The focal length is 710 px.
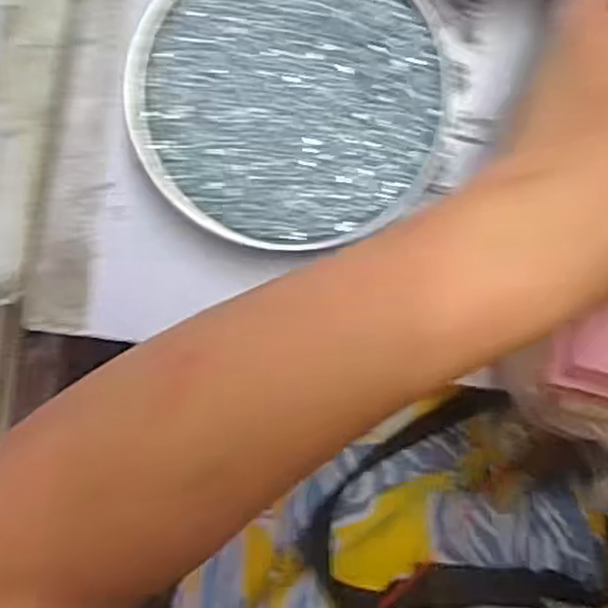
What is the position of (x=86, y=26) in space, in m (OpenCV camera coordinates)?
(-0.101, -0.128, 0.317)

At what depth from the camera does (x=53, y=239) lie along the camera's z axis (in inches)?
12.80

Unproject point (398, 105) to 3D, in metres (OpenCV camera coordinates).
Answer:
(0.043, -0.090, 0.311)

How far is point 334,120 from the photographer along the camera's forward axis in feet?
1.02

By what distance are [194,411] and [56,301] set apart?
0.13 metres

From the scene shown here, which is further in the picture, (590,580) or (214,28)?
(590,580)

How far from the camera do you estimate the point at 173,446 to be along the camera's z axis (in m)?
0.23

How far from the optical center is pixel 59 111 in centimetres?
32.0

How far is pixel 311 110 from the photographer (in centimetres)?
31.1

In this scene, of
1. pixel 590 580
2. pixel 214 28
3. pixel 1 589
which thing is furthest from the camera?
pixel 590 580

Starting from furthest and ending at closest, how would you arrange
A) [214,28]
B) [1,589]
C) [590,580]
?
1. [590,580]
2. [214,28]
3. [1,589]

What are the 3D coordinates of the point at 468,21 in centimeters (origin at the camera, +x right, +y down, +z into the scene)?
(7.8, -13.3, 31.7)

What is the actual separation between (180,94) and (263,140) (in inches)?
1.62

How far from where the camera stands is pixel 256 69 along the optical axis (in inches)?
12.09

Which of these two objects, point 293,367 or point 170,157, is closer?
point 293,367

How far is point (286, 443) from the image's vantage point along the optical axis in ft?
0.78

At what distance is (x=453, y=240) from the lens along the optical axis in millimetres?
229

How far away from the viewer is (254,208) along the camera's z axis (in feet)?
1.02

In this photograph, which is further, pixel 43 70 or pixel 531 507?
pixel 531 507

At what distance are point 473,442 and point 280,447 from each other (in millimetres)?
198

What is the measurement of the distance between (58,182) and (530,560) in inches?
11.30

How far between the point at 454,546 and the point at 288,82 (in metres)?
0.24

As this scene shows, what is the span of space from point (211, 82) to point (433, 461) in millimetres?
232
